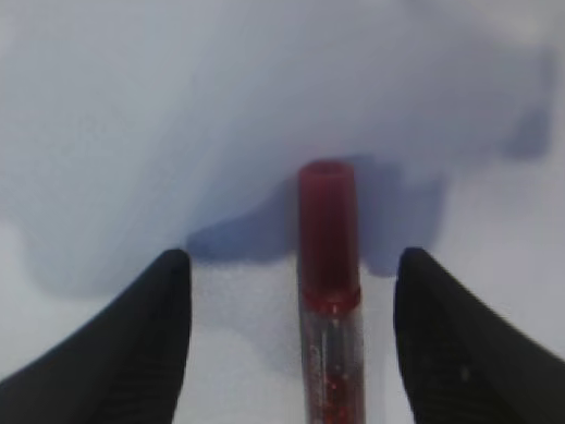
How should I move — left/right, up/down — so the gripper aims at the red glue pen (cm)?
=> right: 0.8 cm, then up: 0.7 cm
